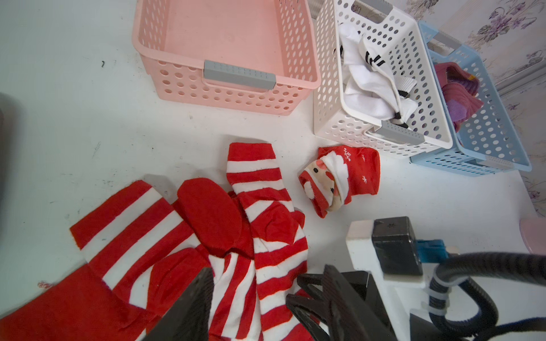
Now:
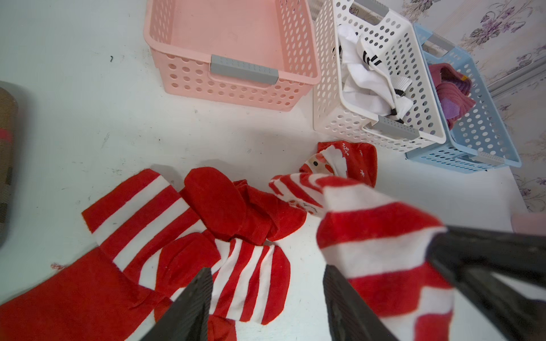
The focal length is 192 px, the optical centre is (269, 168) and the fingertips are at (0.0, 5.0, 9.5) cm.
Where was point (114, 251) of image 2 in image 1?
[104, 269]
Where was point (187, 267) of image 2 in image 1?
[179, 285]
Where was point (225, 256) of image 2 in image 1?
[219, 273]
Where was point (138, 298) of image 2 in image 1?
[128, 318]
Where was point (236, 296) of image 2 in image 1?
[232, 313]
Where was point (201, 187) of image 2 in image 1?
[194, 199]
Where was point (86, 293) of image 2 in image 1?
[74, 313]
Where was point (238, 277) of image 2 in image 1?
[234, 293]
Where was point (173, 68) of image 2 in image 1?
[165, 74]
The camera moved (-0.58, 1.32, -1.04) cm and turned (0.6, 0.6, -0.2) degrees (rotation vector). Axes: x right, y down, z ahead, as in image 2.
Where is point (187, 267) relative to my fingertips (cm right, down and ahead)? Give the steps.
Match in image 1: (179, 285)
Lens distortion: small
Corrected for the turn = (179, 285) rotated by (-0.6, -0.6, 0.2) degrees = (176, 288)
Disparity in y = 288 - 267 = 21 px
Pixels from centre = 288 - 168 = 120 px
Depth = (focal length × move down - pixels from centre × move ahead) / disparity = (192 × 1.32 - 120 × (-1.04)) / 21 = (253.44 - (-124.8)) / 21 = 378.24 / 21 = 18.0 cm
Right of the camera ≈ -7.7 cm
Down from the camera ≈ 8.8 cm
From the fingertips = (right, down, depth) - fingertips = (-7.7, 8.8, 18.0) - (0.0, 5.0, 9.5) = (-7.7, 3.8, 8.5) cm
Is that point where the fingertips would close? no
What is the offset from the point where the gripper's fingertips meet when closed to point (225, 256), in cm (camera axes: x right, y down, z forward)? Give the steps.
Match in image 1: (219, 273)
Lens distortion: small, but non-square pixels can throw off triangulation
Depth ≈ 18.9 cm
Right of the camera ≈ -4.4 cm
Down from the camera ≈ 8.2 cm
From the fingertips = (right, down, depth) - fingertips = (-4.4, 8.2, 18.9) - (0.0, 5.0, 9.5) = (-4.4, 3.2, 9.4) cm
Is that point where the fingertips would close? no
